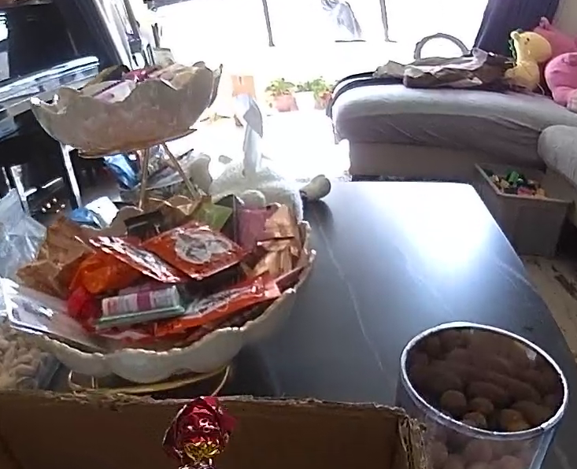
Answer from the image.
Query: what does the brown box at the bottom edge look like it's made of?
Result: it looks like it's made of cardboard.
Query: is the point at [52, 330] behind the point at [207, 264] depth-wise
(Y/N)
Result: N
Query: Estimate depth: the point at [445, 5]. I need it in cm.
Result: 345.4 cm
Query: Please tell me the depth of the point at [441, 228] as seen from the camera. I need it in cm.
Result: 71.9 cm
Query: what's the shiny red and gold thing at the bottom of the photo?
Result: it looks like a candy in a twisted foil wrapper.
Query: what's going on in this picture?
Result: it's a bright living room with a dark table holding a two-tiered snack stand and a clear tub, with a grey sofa and a sunny window behind.
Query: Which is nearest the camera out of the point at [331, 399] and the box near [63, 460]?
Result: the box near [63, 460]
